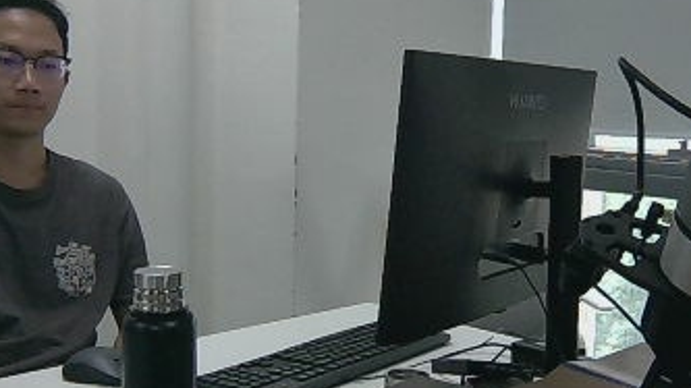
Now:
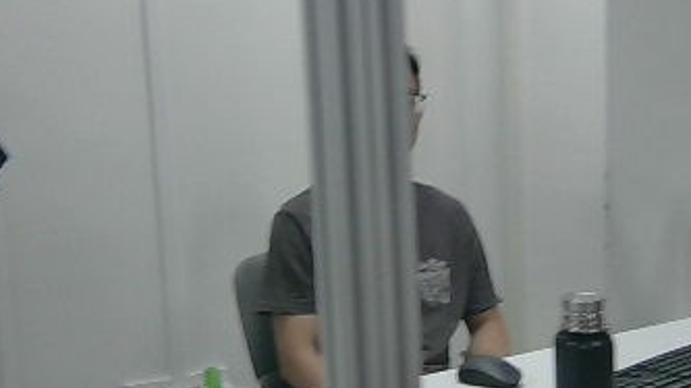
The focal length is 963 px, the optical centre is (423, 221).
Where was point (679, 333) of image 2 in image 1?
[334, 320]
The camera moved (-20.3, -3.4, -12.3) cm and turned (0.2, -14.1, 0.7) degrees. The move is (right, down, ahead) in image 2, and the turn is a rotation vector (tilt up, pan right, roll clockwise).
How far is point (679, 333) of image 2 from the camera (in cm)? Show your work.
Same point in image 1: (334, 320)
Lens distortion: small
Without the rotation = (334, 320) rotated by (-0.2, 14.1, -0.7) degrees = (574, 324)
Shift in x = 574 - 679 = -105 px
Pixels from centre = 574 - 423 = 151 px
Depth = (focal length × move right - pixels from centre × move ahead) / shift = (963 × (-20.3) - 151 × (-12.3)) / (-105) = (-19548.9 - (-1857.3)) / (-105) = -17691.6 / (-105) = 168.5 cm
